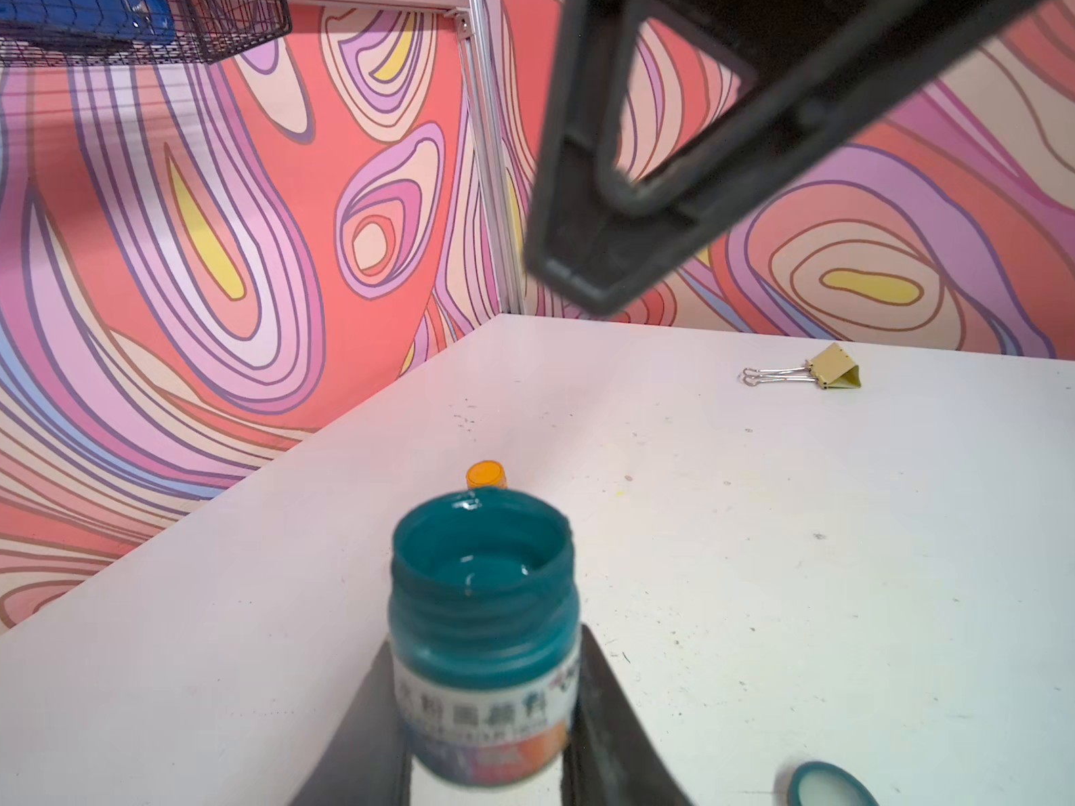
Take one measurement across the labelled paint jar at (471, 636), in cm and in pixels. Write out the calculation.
Real span: about 2.9 cm
Edge pixels: (391, 636), (579, 636)
Apparent span = 579 - 391 = 188 px
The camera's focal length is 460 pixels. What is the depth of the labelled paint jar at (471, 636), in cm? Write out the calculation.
Depth = focal length * real span / apparent span = 460 * 2.9 / 188 = 7.1 cm
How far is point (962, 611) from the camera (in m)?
0.255
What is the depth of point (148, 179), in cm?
43.7
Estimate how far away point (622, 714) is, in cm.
7.1
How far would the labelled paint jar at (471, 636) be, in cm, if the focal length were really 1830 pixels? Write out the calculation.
Depth = focal length * real span / apparent span = 1830 * 2.9 / 188 = 28.2 cm
